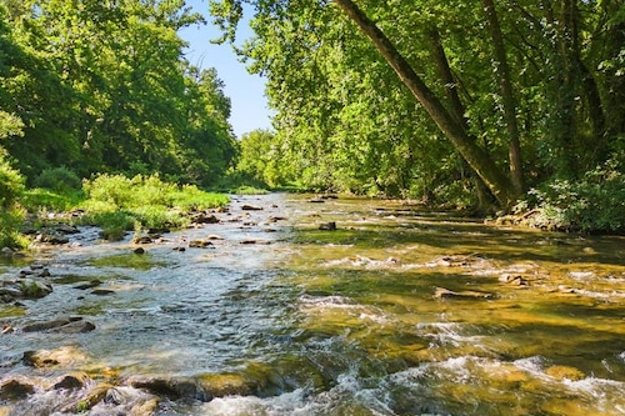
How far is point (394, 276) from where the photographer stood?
1003 centimetres

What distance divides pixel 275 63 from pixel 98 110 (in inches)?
1272

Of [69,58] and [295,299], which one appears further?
[69,58]

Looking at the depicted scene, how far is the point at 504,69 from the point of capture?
18.6 meters

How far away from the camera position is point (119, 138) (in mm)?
54982

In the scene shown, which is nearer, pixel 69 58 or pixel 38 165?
pixel 69 58

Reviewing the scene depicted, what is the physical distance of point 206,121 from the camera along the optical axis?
74345 mm

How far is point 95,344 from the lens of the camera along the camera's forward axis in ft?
19.9

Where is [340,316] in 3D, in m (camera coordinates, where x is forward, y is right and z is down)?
(7.25, 0.38, 1.46)

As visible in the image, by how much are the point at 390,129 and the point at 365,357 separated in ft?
75.2

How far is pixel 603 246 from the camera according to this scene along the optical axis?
1311 centimetres

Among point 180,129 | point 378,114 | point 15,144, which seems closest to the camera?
point 378,114

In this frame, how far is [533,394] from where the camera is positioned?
15.2 feet

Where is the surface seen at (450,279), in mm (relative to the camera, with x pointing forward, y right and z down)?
(9679, 2479, 1277)

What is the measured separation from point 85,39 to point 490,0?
1330 cm

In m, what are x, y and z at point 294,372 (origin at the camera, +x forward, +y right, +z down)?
(5.25, -0.17, 1.59)

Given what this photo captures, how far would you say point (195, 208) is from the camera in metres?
28.4

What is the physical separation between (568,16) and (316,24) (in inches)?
337

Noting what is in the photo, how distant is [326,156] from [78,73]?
2190 cm

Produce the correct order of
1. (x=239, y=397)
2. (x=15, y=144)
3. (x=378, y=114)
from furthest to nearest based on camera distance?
1. (x=15, y=144)
2. (x=378, y=114)
3. (x=239, y=397)

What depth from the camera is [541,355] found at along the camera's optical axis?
18.2 feet

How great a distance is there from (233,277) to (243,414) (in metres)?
6.02
